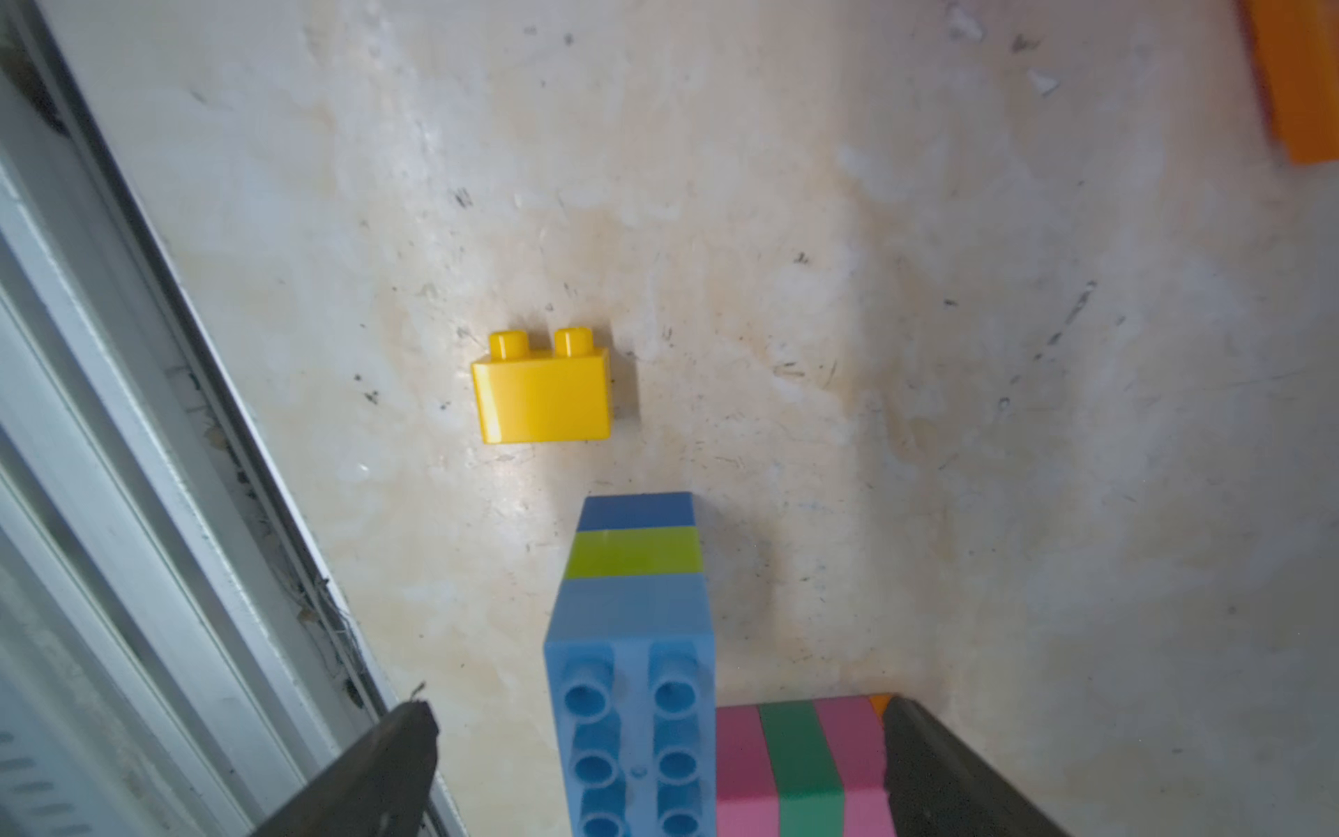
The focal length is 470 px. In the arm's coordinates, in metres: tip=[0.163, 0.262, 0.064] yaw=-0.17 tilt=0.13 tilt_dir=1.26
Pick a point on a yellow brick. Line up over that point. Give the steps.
Yellow brick: pixel (545, 394)
Going straight down, the gripper lands at: (663, 712)
Error right in the picture ~ -0.028 m
Error up in the picture ~ 0.052 m
Picture right, in the arm's axes = (cos(yaw), sin(yaw)) = (cos(-0.17), sin(-0.17)) = (0.986, -0.169)
Picture up, in the arm's axes = (-sin(yaw), cos(yaw)) = (0.169, 0.986)
Move = error right * picture right + error up * picture up = -0.028 * (0.986, -0.169) + 0.052 * (0.169, 0.986) = (-0.019, 0.056) m
New position = tip + move = (0.163, 0.262) + (-0.019, 0.056) = (0.144, 0.318) m
Distance to move = sqrt((-0.019)**2 + 0.056**2) = 0.059 m
Lined up before moving (within 0.02 m)? 0.059 >= 0.02, so no
